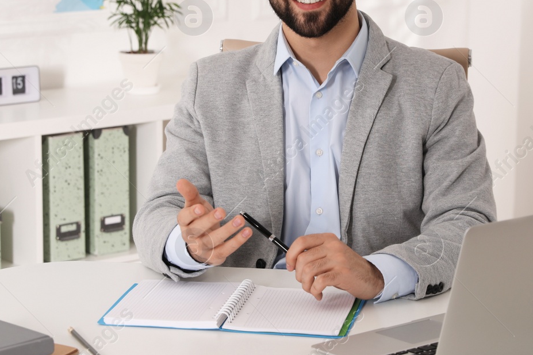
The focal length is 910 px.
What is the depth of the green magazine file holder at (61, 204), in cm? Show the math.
Edges: (63, 134), (64, 260)
True size ≈ 38.6 cm
Apparent size = √((64 - 63)² + (260 - 134)²) = 126 px
Depth = focal length · true size / apparent size = 910 · 38.6 / 126 = 278.8 cm
